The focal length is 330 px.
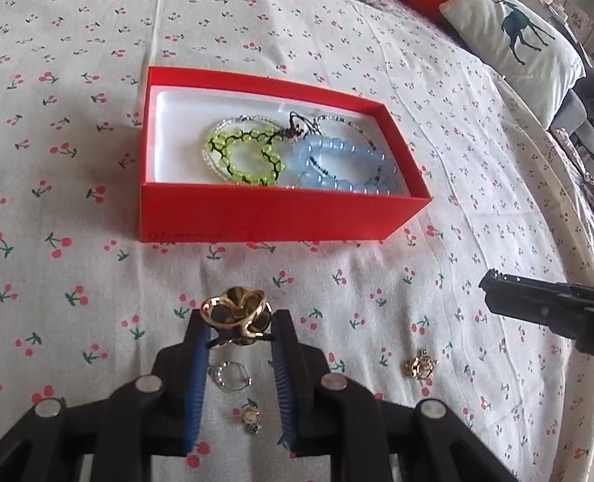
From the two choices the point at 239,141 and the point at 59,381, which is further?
the point at 239,141

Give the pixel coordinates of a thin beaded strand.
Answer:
(338, 119)

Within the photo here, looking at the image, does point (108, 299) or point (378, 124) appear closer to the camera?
point (108, 299)

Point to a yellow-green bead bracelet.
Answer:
(246, 154)

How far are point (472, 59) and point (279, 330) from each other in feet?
2.149

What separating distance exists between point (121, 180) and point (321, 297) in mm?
143

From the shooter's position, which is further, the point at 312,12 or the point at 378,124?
the point at 312,12

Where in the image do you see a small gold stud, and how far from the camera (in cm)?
(251, 420), 14.9 cm

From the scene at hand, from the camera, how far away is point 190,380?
76 millimetres

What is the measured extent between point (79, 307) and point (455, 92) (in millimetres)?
556

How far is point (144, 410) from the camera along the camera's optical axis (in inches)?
2.48

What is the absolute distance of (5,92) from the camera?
162mm

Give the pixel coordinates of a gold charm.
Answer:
(419, 365)

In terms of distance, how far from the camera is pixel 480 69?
1.662 feet

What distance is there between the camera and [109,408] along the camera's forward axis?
6.0 cm

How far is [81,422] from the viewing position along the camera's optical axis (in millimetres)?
56

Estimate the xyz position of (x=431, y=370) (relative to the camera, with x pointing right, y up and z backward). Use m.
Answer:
(0.097, -0.089, -0.206)

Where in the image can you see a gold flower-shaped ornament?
[235, 316]

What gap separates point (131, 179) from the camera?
0.610ft

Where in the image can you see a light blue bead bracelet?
(338, 164)

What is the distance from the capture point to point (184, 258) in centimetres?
17.9

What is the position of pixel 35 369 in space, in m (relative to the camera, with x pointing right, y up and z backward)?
(-0.120, -0.063, -0.112)

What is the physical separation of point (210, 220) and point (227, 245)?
0.096ft
